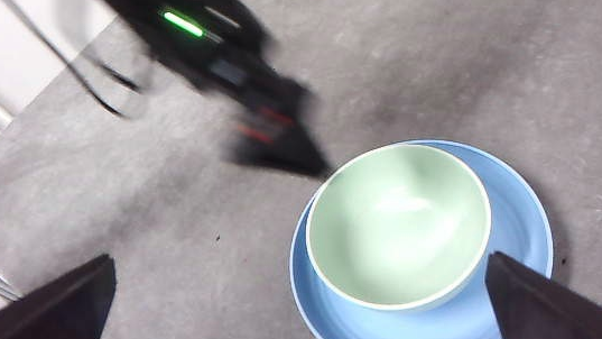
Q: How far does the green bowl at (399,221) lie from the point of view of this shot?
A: approx. 16.8in
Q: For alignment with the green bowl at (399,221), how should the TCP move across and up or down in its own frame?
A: right 3.3in / down 5.5in
